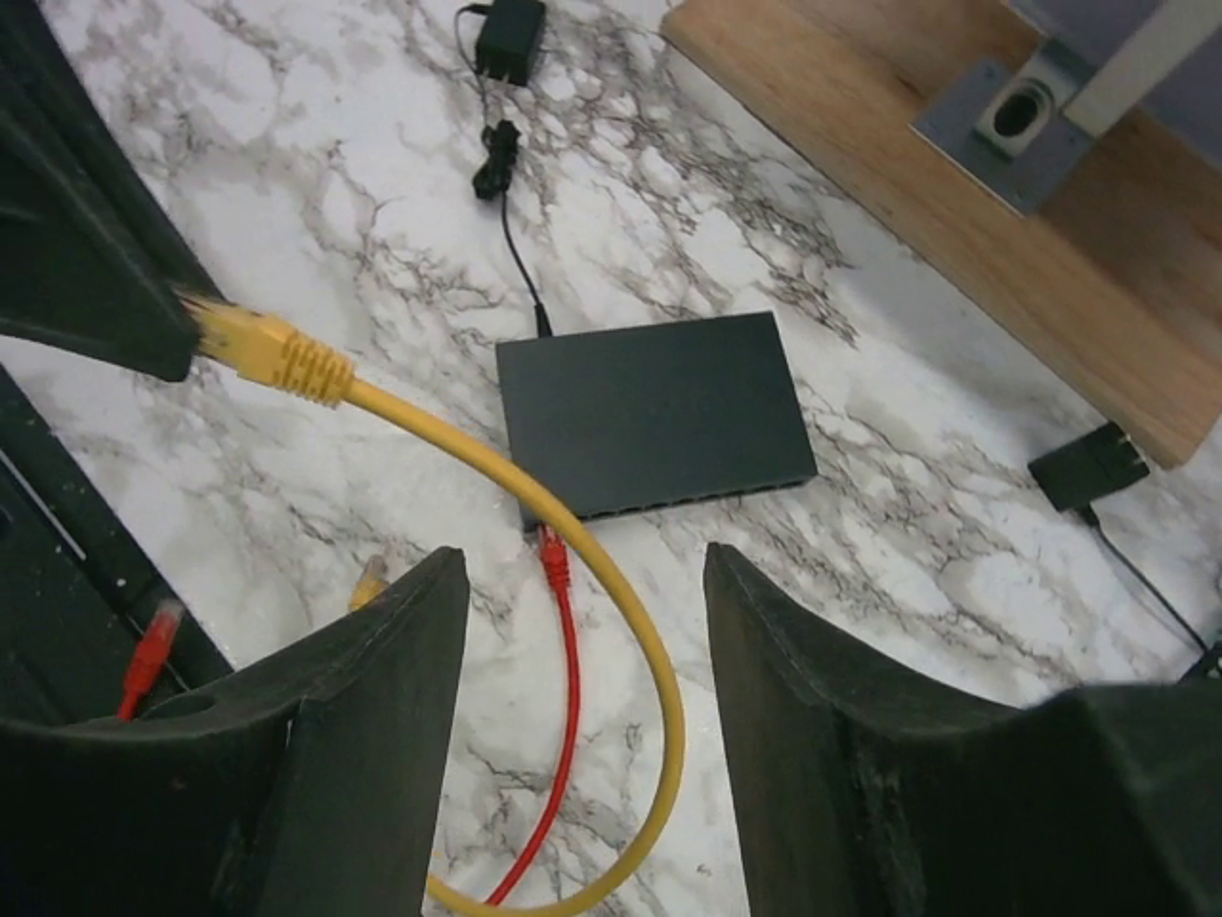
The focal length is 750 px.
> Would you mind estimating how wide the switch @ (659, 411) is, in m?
I'd put it at 0.100m.
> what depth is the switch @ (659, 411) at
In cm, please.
Depth: 39.9cm.
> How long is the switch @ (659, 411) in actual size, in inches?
6.2in end to end.
